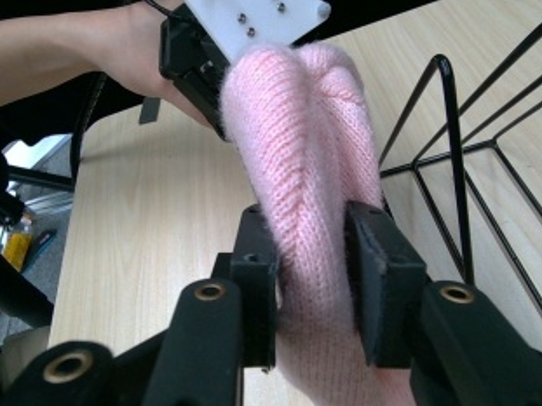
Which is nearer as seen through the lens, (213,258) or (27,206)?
(213,258)

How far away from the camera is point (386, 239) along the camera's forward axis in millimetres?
81

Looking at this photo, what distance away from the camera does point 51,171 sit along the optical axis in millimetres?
1520

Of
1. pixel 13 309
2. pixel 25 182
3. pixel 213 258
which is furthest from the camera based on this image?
pixel 25 182

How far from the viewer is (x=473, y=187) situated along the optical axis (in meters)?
0.277

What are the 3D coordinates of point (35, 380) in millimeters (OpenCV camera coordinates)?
(-31, 24, 50)

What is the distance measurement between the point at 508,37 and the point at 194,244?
1.139 feet

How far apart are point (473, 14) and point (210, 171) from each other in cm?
31.0

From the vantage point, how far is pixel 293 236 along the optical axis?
0.274 feet

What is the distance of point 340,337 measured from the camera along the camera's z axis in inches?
3.44

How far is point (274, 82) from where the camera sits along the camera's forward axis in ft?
0.276

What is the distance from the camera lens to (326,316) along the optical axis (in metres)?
0.085

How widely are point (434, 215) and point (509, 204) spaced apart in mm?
51

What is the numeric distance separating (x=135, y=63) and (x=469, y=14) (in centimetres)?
33.7

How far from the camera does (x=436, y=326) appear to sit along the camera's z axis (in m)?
0.062

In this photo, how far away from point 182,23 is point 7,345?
42.9 cm

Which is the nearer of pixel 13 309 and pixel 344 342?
pixel 344 342

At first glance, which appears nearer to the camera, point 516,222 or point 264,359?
point 264,359

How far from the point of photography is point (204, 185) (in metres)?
0.350

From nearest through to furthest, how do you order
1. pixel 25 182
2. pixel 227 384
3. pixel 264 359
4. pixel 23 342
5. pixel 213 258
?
pixel 227 384 → pixel 264 359 → pixel 213 258 → pixel 23 342 → pixel 25 182

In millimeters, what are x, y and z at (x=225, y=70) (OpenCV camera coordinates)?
(-26, -75, 214)

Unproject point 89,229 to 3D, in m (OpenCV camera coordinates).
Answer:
(-0.172, 0.025, 0.360)

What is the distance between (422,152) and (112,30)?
233 mm
